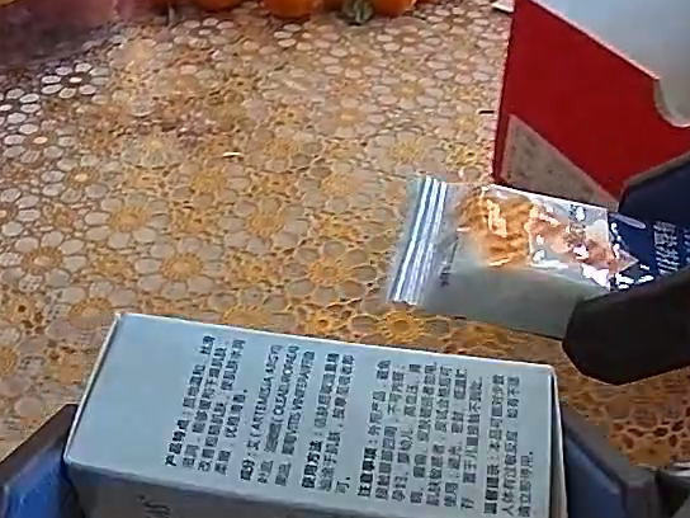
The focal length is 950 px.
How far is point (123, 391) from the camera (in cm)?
13.2
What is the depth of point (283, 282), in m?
0.43
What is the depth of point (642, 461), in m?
0.35
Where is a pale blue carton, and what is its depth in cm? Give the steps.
Pixel: (320, 448)
Opposite edges: (70, 434), (567, 497)
Size in the image = sqrt((567 - 70)^2 + (497 - 434)^2) = 501 px
Physical size ≈ 6.8 cm
Distance from the camera = focal length * physical size / size in the image = 950 * 6.8 / 501 = 12.9 cm
